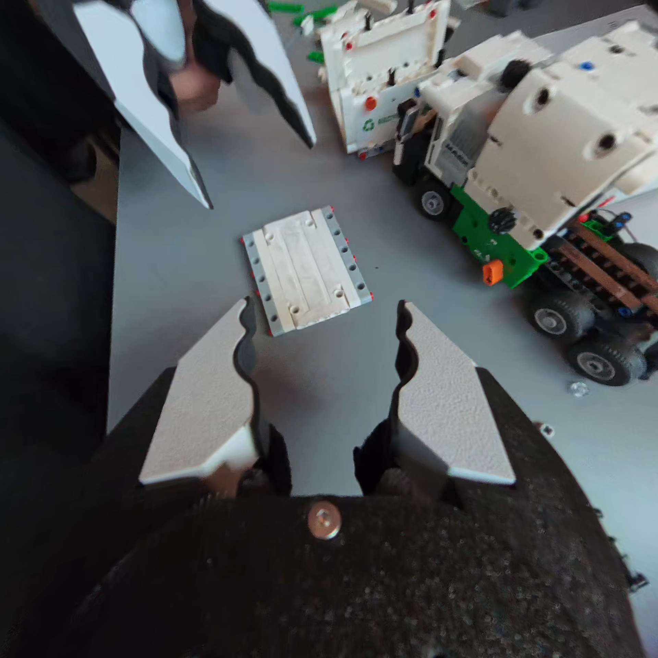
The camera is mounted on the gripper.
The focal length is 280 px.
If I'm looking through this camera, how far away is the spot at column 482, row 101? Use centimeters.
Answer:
around 14.5 centimeters
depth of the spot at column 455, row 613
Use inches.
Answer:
around 1.6 inches
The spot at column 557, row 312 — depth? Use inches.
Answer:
around 6.2 inches
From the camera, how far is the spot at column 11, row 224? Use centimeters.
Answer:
around 17.9 centimeters
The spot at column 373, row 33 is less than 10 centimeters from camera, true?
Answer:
no
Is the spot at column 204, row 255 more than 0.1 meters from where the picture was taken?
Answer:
yes
